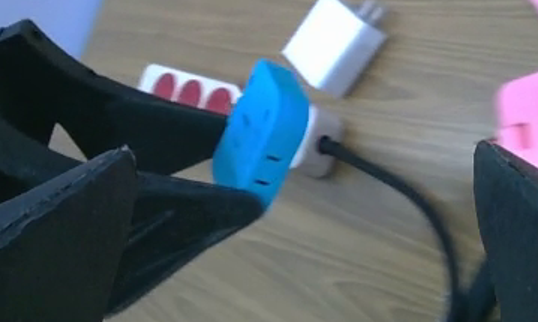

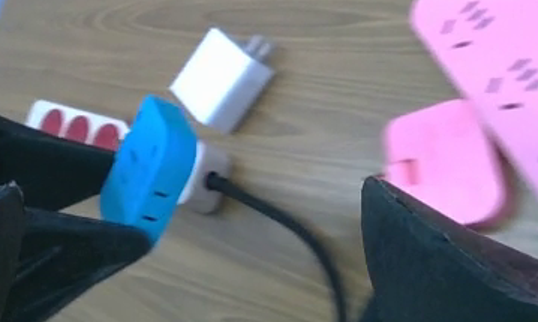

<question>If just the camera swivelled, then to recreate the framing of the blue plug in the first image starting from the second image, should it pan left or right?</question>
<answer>Left.</answer>
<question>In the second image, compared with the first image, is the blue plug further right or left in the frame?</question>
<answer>Left.</answer>
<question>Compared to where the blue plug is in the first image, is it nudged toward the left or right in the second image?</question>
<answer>Left.</answer>
